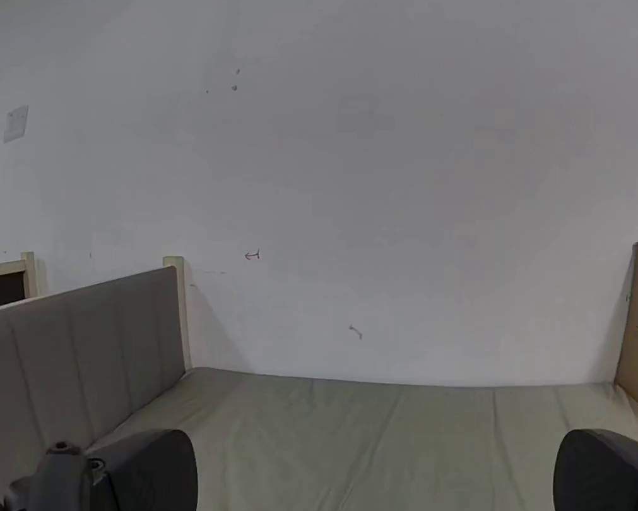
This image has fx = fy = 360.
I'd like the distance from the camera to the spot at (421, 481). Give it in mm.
roughly 591mm
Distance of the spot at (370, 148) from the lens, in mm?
roughly 1018mm
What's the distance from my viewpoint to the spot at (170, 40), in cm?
roughly 111cm
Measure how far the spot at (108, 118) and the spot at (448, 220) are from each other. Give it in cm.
roughly 128cm
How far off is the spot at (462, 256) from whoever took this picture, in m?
roughly 0.99m
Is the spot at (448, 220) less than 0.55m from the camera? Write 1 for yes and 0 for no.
0
